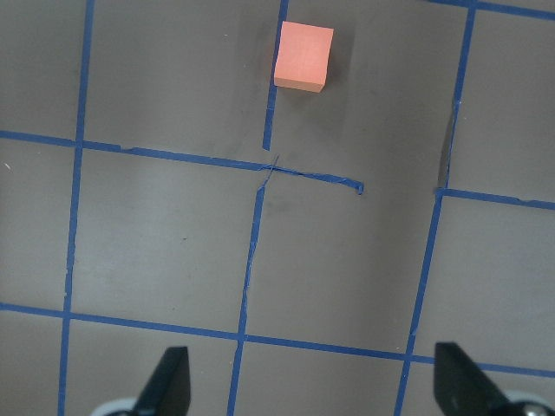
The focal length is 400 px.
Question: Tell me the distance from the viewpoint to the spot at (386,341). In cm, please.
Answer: 57.0

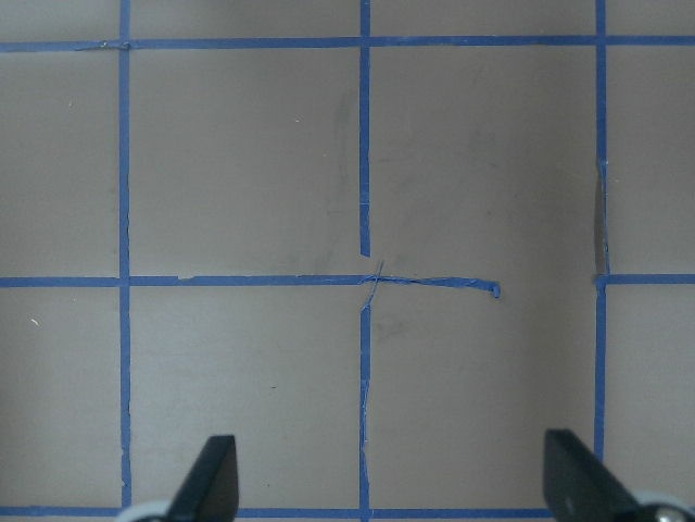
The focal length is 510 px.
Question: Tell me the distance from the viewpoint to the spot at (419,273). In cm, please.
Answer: 51.4

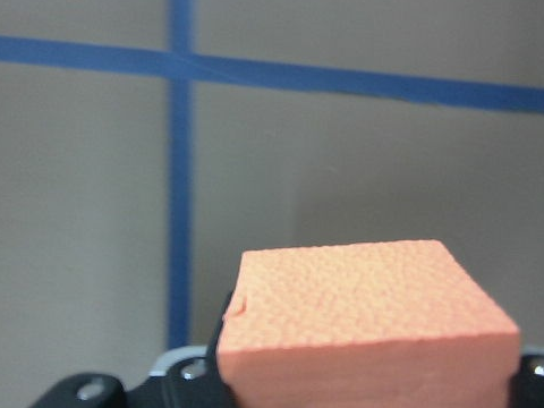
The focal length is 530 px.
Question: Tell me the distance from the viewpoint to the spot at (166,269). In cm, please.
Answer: 23.0

